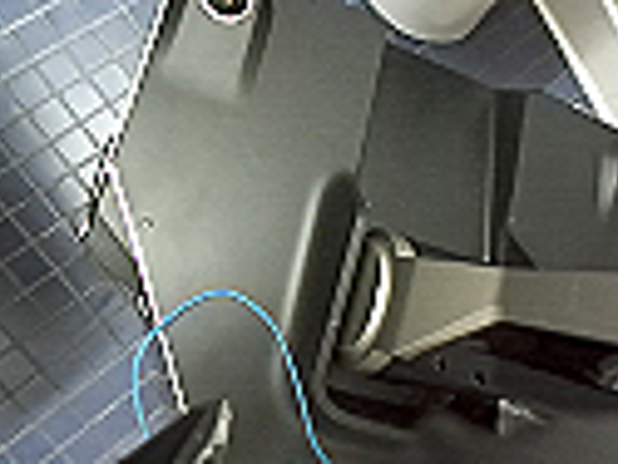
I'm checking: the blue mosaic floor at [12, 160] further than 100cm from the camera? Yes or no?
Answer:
No.
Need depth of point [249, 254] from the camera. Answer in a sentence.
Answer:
Looking through the camera, point [249, 254] is about 40.9cm away.
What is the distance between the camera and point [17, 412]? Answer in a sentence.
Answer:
The range from the camera to point [17, 412] is 58.8cm.
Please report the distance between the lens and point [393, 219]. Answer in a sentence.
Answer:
From the viewpoint of this photo, point [393, 219] is 51.7cm away.
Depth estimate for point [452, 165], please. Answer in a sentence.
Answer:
The camera is separated from point [452, 165] by 55.5cm.
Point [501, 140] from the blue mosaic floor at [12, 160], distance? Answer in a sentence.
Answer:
The Euclidean distance from point [501, 140] to the blue mosaic floor at [12, 160] measures 66.0cm.
